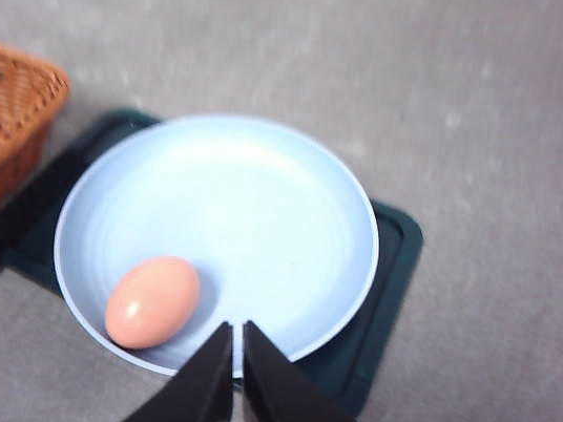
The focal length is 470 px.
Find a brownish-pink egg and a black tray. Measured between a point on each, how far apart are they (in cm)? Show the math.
Brownish-pink egg: at (152, 302), depth ≈ 25.1 cm
Black tray: at (384, 286), depth ≈ 29.9 cm
Gap across the image ≈ 13.7 cm
Depth gap = 29.9 - 25.1 = 4.8 cm
Total distance = sqrt(gap across the image^2 + depth gap^2) = sqrt(13.7^2 + 4.8^2) = 14.5 cm
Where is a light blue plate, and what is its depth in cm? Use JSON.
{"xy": [237, 212], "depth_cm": 33.2}
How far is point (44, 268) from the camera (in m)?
0.306
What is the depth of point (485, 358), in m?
0.278
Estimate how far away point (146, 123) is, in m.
0.392
